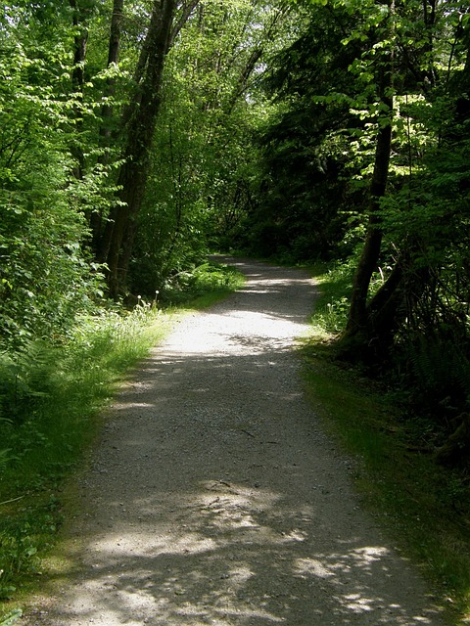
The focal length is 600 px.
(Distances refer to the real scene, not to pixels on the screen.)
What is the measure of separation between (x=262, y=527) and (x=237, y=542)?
33 cm

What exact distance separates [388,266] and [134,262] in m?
7.00

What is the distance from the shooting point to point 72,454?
20.1 feet

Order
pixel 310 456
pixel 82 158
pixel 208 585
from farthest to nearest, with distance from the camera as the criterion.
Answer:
pixel 82 158 > pixel 310 456 > pixel 208 585

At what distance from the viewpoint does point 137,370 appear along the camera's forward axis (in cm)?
941

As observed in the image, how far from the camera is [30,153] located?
9.41 meters

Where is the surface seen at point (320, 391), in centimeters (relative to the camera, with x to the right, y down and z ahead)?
(123, 113, 866)

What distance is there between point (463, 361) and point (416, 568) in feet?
15.0

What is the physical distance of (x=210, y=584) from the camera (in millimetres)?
4043

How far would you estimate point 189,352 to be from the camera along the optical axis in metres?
10.8

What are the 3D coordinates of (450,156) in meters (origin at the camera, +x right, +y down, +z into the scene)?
(2.67, -1.93, 7.44)

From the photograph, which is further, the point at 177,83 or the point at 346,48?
the point at 177,83

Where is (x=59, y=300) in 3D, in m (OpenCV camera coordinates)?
(-2.85, -0.20, 9.74)

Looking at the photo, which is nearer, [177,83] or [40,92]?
[40,92]

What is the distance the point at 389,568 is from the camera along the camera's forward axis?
439 centimetres

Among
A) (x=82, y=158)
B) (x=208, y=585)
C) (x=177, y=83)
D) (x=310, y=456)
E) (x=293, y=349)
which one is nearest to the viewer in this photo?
(x=208, y=585)

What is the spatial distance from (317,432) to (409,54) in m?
8.94

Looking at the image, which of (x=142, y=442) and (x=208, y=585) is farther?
(x=142, y=442)

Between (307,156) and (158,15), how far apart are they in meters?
8.35

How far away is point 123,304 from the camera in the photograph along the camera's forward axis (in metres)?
14.2

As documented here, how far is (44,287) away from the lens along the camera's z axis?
9641 millimetres

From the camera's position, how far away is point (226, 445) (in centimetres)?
659

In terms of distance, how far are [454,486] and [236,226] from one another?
33.6 m
